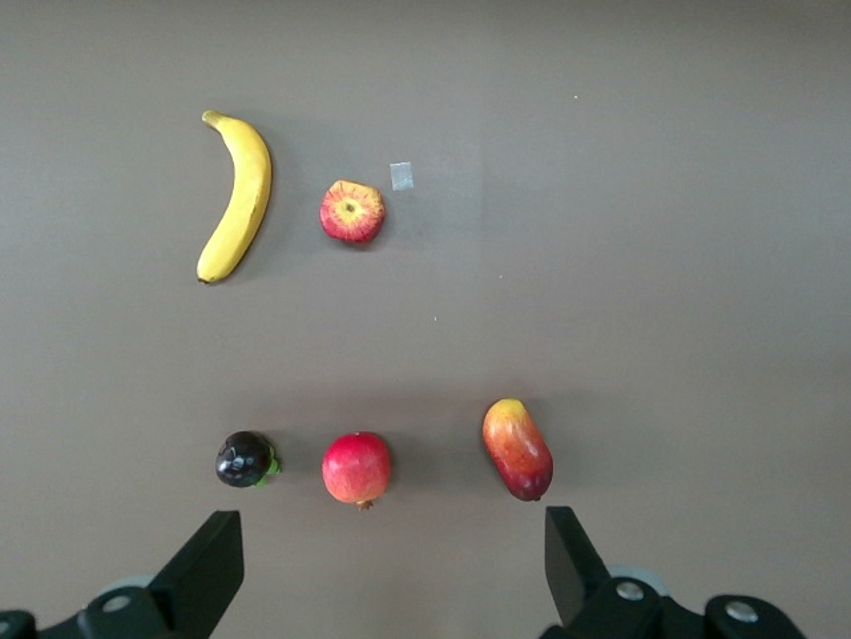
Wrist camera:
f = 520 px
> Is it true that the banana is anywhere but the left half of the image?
No.
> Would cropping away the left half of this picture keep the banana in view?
No.
